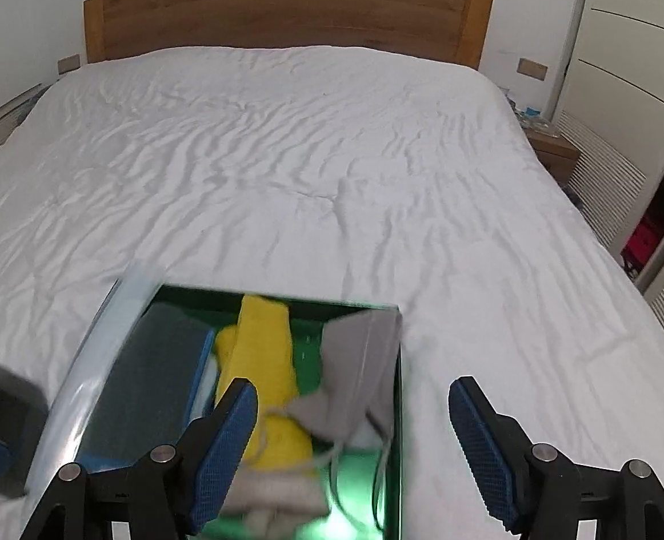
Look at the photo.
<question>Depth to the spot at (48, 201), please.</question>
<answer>It's roughly 18.0 in from the lens.</answer>
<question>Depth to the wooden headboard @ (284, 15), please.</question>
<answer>It's roughly 38.2 in from the lens.</answer>
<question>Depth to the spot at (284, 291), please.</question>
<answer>It's roughly 13.6 in from the lens.</answer>
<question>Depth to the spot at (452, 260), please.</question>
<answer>It's roughly 15.7 in from the lens.</answer>
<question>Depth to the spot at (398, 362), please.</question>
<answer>It's roughly 10.8 in from the lens.</answer>
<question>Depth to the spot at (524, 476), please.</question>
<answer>It's roughly 2.5 in from the lens.</answer>
